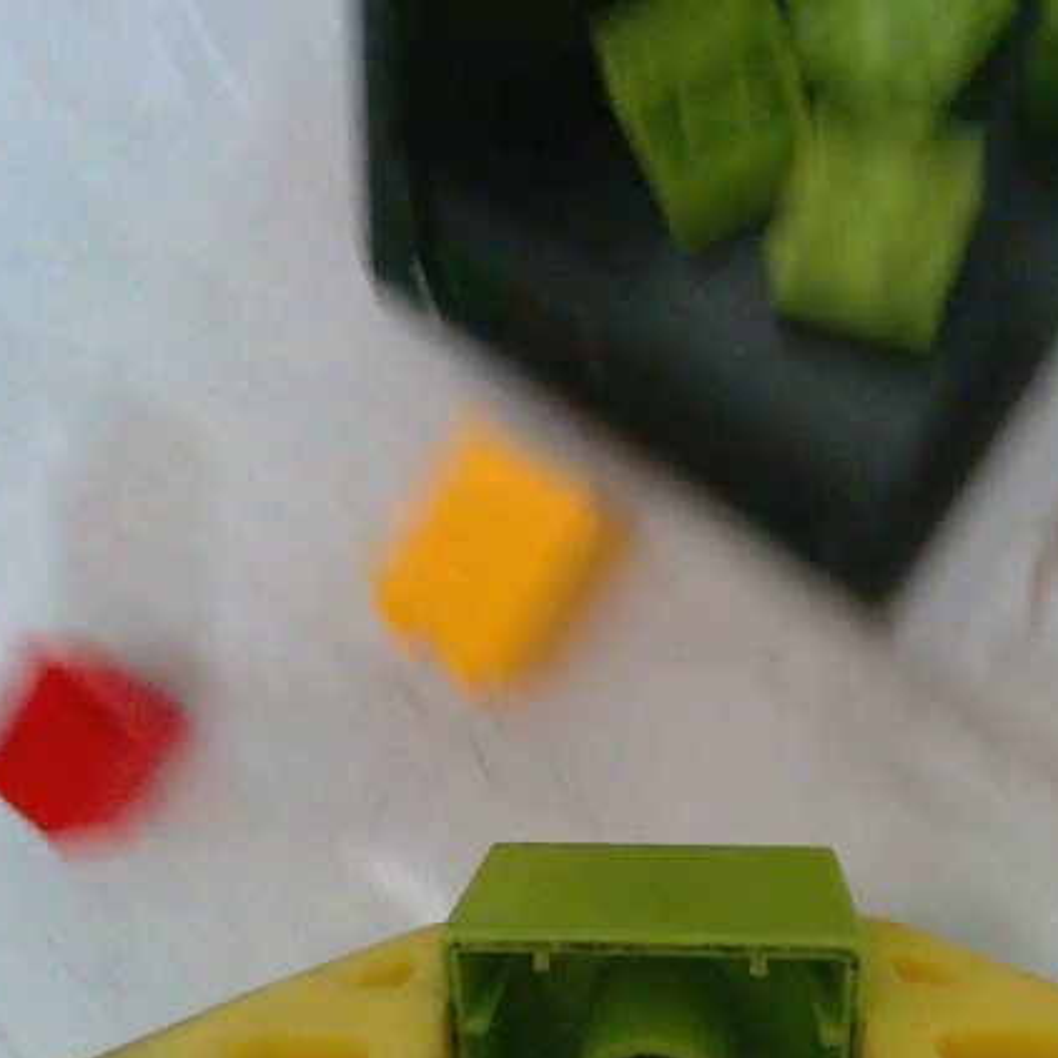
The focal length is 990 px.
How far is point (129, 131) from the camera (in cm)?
24.7
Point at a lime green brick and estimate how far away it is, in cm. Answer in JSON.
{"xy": [876, 224], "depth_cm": 17.8}
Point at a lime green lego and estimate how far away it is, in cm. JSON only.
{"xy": [658, 1001], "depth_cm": 7.7}
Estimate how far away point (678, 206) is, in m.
0.193
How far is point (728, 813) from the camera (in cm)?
19.5
